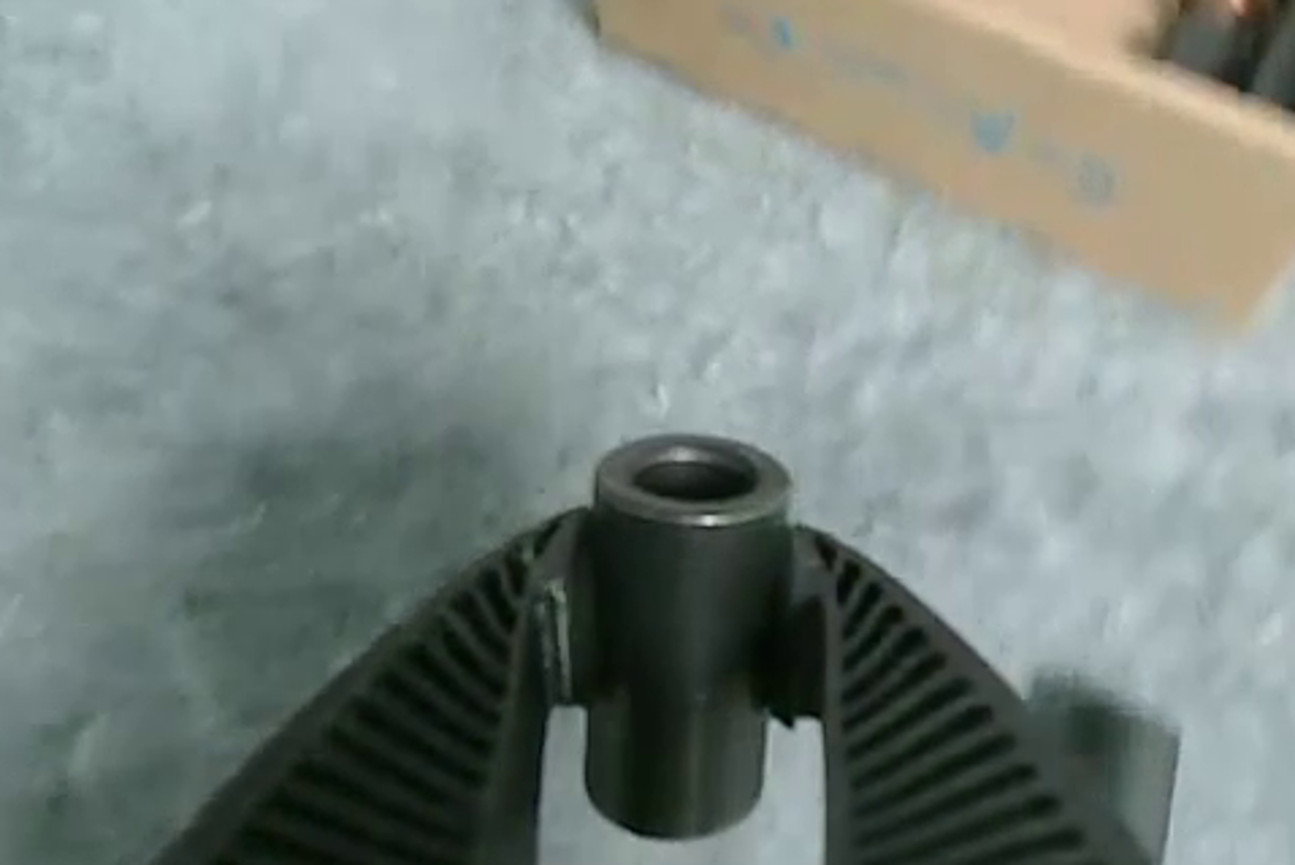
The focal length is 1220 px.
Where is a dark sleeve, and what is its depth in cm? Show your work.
Pixel: (689, 619)
Endpoints: (657, 835), (690, 435)
Size in the image = √((690 - 657)² + (835 - 435)²) = 401 px
Actual size ≈ 3.8 cm
Depth = focal length · actual size / size in the image = 1220 · 3.8 / 401 = 11.6 cm
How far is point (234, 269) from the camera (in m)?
0.25
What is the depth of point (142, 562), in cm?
21.9
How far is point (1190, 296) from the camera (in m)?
0.24
